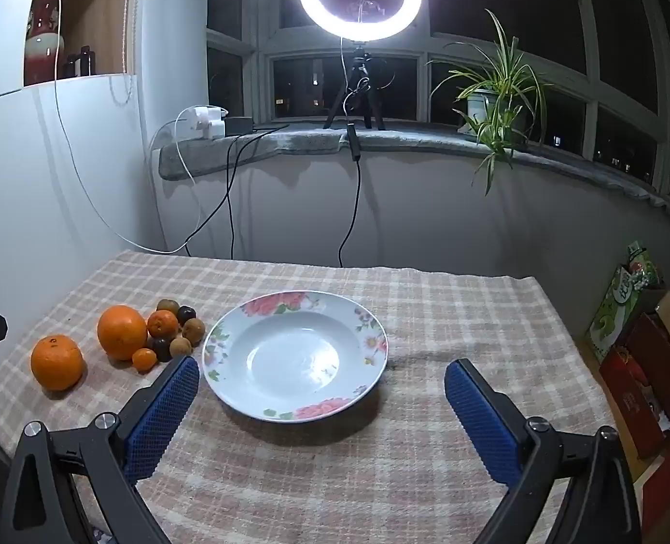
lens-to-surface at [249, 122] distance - 564 millimetres
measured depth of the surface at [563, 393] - 228 millimetres
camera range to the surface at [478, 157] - 476 millimetres
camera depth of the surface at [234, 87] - 1030 millimetres
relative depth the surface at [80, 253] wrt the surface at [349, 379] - 159 millimetres
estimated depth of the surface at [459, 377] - 97 millimetres
